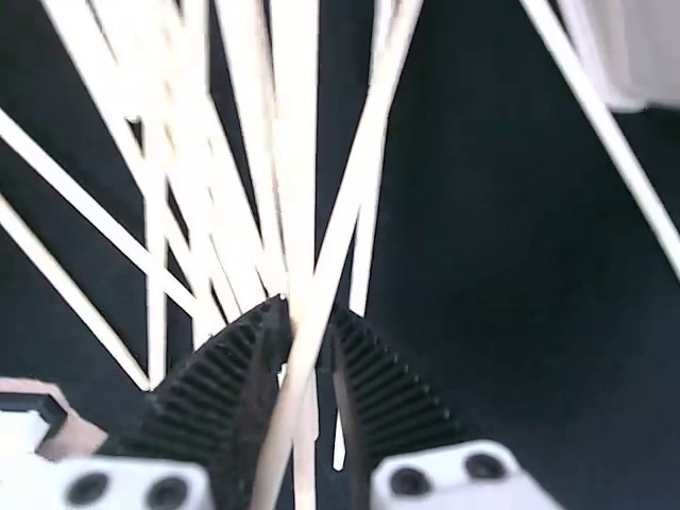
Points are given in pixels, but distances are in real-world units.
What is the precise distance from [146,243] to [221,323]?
4.1 centimetres

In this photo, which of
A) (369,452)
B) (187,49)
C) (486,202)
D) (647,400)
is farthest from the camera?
(647,400)

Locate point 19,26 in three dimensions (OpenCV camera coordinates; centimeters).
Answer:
(-9.6, -6.8, 14.8)

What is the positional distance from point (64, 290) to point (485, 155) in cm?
16.2

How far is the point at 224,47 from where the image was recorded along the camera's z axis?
15.3cm

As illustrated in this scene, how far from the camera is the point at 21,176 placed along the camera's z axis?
165 millimetres

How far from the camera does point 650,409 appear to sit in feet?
0.740

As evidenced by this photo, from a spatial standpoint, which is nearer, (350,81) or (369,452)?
(369,452)

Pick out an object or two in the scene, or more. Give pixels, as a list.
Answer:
- chopstick (322,266)

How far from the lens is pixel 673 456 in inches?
9.43

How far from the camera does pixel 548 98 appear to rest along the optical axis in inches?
6.53

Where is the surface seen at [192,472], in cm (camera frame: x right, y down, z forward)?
(-2.2, 3.5, 7.6)

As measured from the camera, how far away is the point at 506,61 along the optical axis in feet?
0.526

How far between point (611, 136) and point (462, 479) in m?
0.144

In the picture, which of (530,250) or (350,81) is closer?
(350,81)

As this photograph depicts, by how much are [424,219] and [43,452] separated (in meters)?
0.183

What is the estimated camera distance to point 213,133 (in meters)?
0.162

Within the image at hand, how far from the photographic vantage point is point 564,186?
0.587 ft
